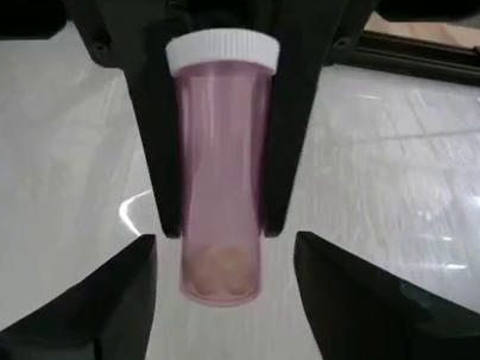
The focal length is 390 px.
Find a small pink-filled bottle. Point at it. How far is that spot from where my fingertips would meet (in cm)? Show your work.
Where the fingertips would meet: at (235, 254), depth ~ 10.9 cm
Small pink-filled bottle: at (225, 58), depth ~ 7.9 cm
Ahead = object depth - fingertip depth = 7.9 - 10.9 = -3.0 cm
Right of the fingertips ~ -0.5 cm
Down from the fingertips ~ -4.5 cm
Straight-line distance = sqrt(ahead**2 + right**2 + down**2) = sqrt((-3.0)**2 + (-0.5)**2 + (-4.5)**2) = 5.4 cm
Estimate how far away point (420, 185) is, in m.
0.38
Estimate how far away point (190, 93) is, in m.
0.08
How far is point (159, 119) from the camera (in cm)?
9.3
